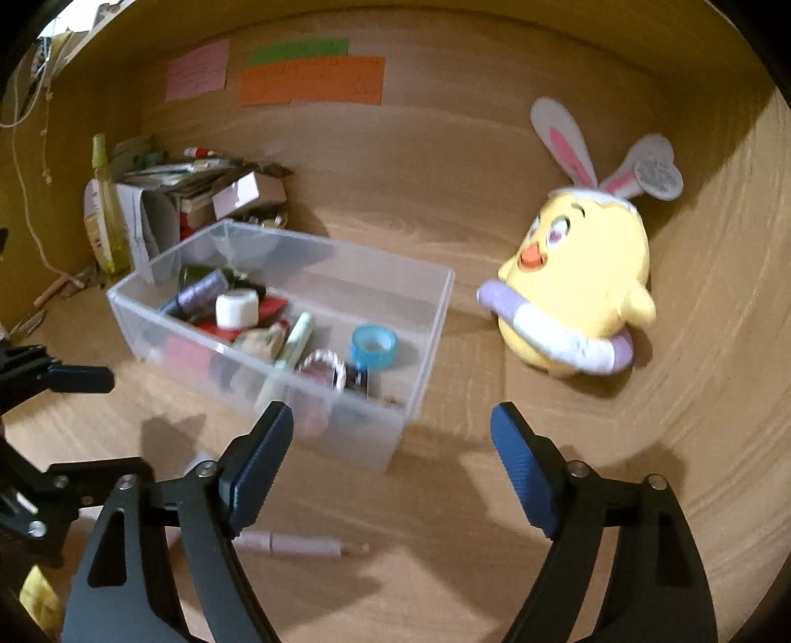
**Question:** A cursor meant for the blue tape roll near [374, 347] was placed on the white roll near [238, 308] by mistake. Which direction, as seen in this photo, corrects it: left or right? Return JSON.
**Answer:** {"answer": "right"}

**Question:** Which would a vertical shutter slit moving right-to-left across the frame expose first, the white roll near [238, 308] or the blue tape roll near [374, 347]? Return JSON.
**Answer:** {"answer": "the blue tape roll"}

